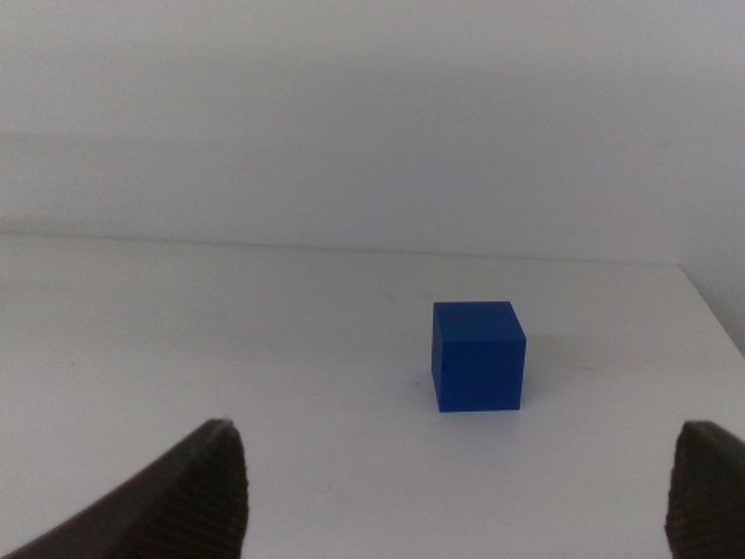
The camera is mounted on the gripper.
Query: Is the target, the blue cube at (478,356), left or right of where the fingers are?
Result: right
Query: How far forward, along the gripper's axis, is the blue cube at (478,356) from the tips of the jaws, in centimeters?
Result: 27.3 cm
